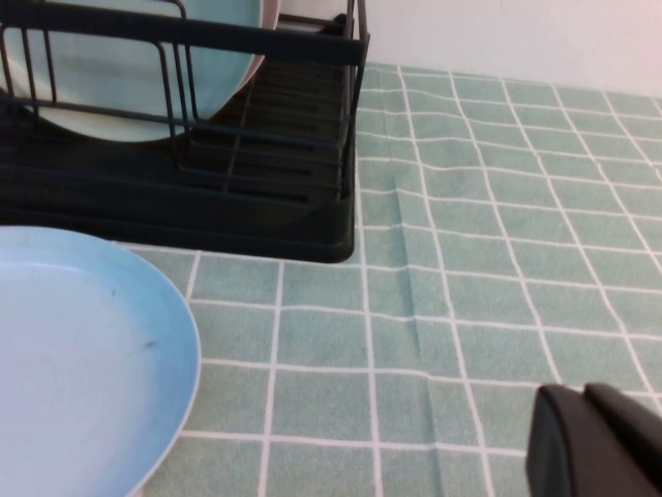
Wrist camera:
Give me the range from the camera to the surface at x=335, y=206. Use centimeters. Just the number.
34.7
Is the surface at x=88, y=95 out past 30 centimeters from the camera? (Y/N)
Y
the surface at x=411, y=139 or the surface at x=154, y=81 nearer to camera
surface at x=154, y=81
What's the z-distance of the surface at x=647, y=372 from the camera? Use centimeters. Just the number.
32.9
